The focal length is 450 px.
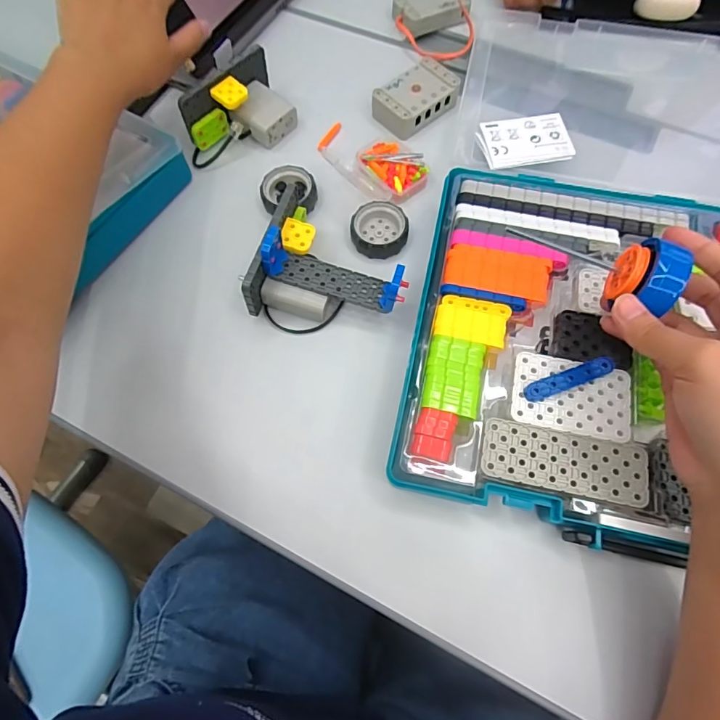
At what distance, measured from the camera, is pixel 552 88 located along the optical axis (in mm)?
454

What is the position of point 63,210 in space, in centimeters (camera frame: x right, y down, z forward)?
(-17.8, -9.0, 26.8)

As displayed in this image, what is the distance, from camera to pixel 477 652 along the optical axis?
278mm

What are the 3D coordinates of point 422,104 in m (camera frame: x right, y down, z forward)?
(0.058, -0.235, 0.411)

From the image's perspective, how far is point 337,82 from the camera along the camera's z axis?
450 millimetres

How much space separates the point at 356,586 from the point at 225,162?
0.380 metres

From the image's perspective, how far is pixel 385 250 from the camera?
0.369 m

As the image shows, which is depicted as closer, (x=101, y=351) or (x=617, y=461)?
(x=617, y=461)

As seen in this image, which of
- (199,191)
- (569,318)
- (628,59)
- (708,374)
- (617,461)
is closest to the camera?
(708,374)

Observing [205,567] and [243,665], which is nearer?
[243,665]

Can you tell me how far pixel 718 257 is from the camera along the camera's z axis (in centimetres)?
25.1

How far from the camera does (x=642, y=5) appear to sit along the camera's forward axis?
463 millimetres

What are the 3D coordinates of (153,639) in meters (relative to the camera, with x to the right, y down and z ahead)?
(-0.201, 0.272, 0.434)

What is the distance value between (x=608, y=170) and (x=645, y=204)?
0.093 metres

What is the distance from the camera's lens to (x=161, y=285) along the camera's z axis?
378mm

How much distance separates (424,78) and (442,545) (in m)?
0.409

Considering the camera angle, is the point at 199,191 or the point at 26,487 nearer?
the point at 26,487

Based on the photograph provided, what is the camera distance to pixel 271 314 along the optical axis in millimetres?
361

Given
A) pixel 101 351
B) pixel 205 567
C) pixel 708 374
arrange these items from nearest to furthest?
pixel 708 374, pixel 101 351, pixel 205 567

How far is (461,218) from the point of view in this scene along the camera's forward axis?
34.6cm

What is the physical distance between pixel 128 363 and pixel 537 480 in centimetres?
31.1

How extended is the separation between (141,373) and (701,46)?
0.636m

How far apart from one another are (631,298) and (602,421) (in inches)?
3.26
